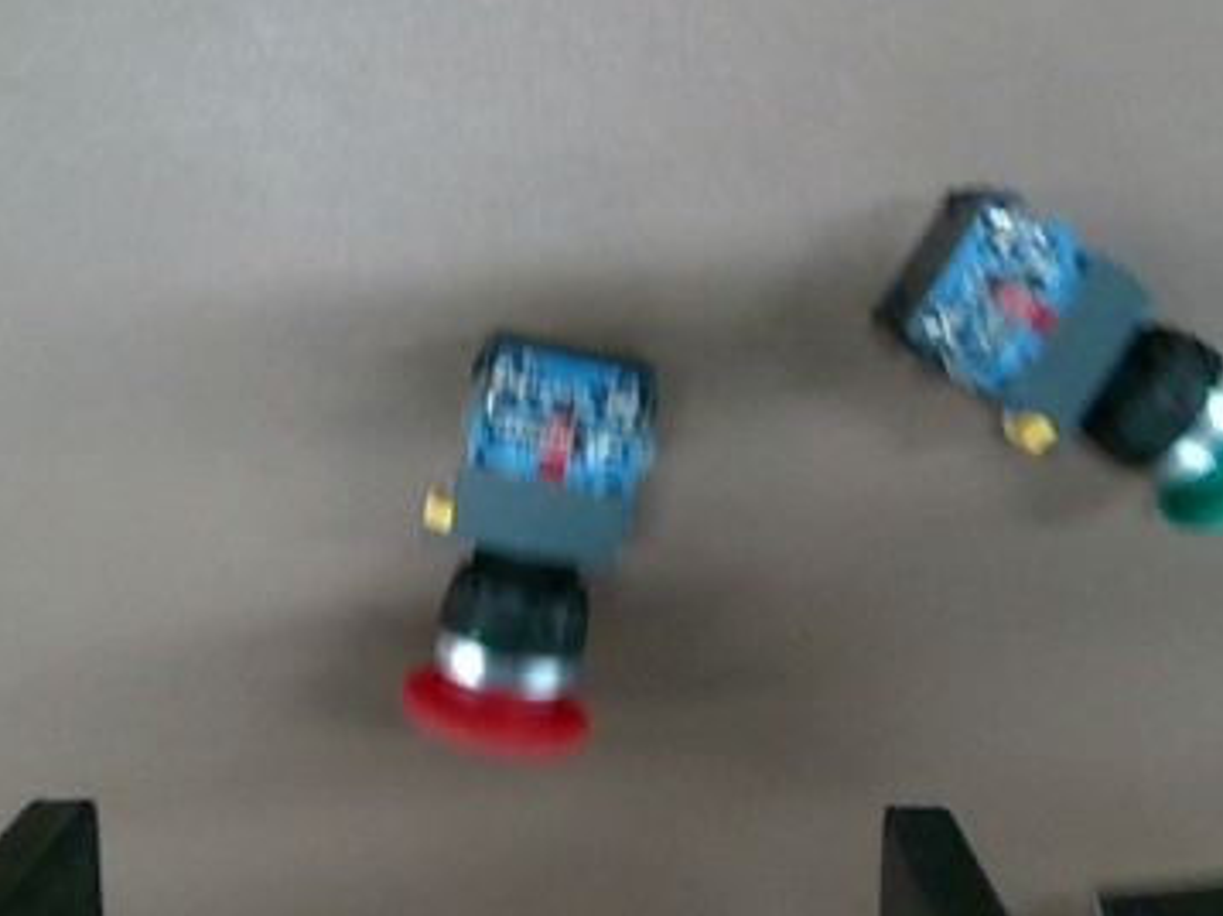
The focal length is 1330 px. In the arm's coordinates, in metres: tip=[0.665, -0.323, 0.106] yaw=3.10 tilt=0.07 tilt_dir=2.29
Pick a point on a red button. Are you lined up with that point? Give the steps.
Red button: pixel (527, 524)
Going straight down, the gripper lands at: (500, 591)
Error right in the picture ~ 0.005 m
Error up in the picture ~ 0.013 m
Picture right, in the arm's axes = (cos(yaw), sin(yaw)) = (cos(3.10), sin(3.10)) = (-0.999, 0.042)
Picture up, in the arm's axes = (-sin(yaw), cos(yaw)) = (-0.042, -0.999)
Move = error right * picture right + error up * picture up = 0.005 * (-0.999, 0.042) + 0.013 * (-0.042, -0.999) = (-0.006, -0.013) m
Target = tip + move = (0.665, -0.323) + (-0.006, -0.013) = (0.659, -0.336) m
Length of the move = sqrt((-0.006)**2 + (-0.013)**2) = 0.014 m
Lined up (within 0.02 m)? 0.014 < 0.02, so yes
